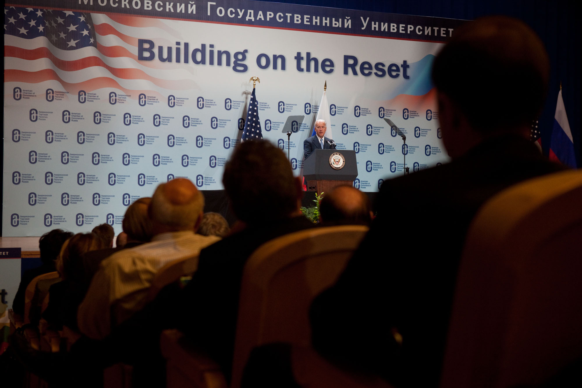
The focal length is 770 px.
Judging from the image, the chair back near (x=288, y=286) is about seventy-two centimetres long.
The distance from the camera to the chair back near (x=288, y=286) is two hundred eighty-six centimetres.
